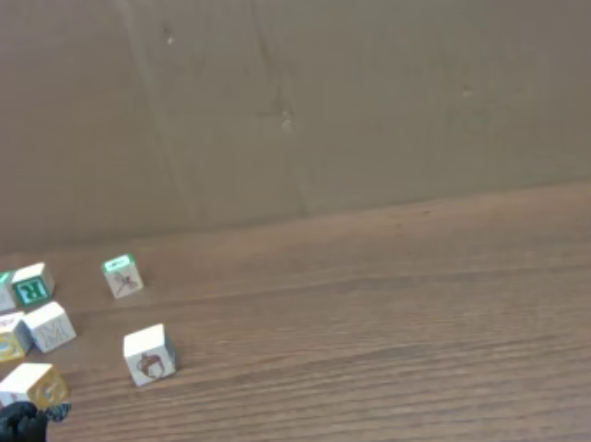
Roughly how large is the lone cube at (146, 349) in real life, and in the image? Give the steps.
Real span: about 3.8 cm
Opposite edges: (140, 331), (158, 379)
Span in the image = sqrt((158 - 140)^2 + (379 - 331)^2) = 51 px
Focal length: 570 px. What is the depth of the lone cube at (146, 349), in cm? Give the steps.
Depth = focal length * real span / span in the image = 570 * 3.8 / 51 = 42.5 cm
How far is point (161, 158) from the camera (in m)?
0.65
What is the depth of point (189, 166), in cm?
65.3
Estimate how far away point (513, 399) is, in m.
0.34
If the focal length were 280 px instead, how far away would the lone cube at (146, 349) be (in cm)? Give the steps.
Depth = focal length * real span / span in the image = 280 * 3.8 / 51 = 20.9 cm
